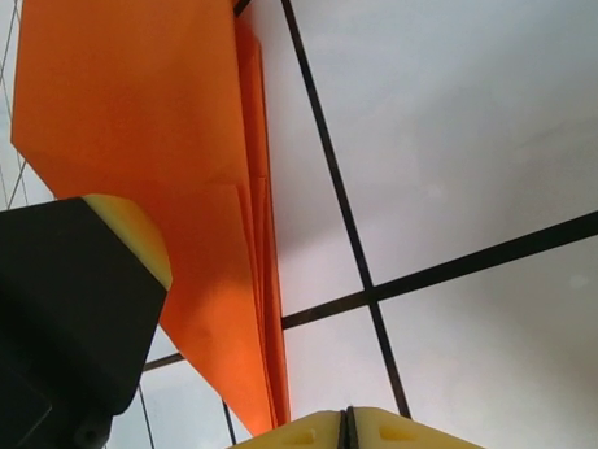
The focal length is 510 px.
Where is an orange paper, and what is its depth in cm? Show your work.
Location: (157, 30)
Edges: (51, 189), (268, 171)
Span in the image = sqrt((268 - 51)^2 + (189 - 171)^2) = 218 px
Real span: about 7.2 cm
Distance from the camera = focal length * real span / span in the image = 510 * 7.2 / 218 = 16.8 cm
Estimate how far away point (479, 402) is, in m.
0.111
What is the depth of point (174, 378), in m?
0.242
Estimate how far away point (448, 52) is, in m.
0.107
